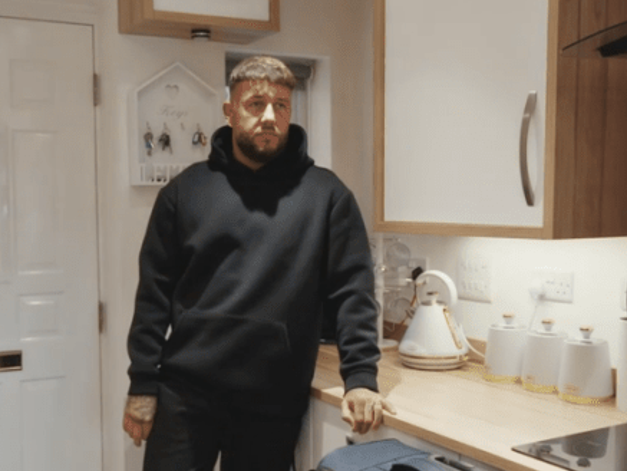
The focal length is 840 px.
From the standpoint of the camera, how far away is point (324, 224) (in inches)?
86.9

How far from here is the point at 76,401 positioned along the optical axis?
2720 mm

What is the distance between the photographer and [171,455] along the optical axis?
84.4 inches

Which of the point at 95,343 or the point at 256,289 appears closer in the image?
the point at 256,289

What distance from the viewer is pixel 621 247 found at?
2.14 m

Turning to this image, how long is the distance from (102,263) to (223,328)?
809mm

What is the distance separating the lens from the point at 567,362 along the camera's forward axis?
2065mm

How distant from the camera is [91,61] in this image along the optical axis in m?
2.71

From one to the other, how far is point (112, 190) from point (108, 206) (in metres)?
0.07

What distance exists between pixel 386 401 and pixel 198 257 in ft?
1.96

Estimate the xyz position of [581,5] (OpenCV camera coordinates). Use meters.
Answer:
(0.60, -0.52, 1.95)

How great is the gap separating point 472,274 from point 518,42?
2.63ft

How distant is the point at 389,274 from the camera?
2.84 meters

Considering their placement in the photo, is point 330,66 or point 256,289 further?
point 330,66

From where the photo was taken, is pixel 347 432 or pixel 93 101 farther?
pixel 93 101

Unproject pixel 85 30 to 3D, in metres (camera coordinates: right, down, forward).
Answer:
(-0.74, -0.66, 2.70)

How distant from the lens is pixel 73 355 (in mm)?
2709

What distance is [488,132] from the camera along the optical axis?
2.13 m

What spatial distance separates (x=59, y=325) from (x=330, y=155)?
113 cm

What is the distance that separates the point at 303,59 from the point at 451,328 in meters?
1.16

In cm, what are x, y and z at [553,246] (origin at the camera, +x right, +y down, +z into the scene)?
(65, 3, 233)
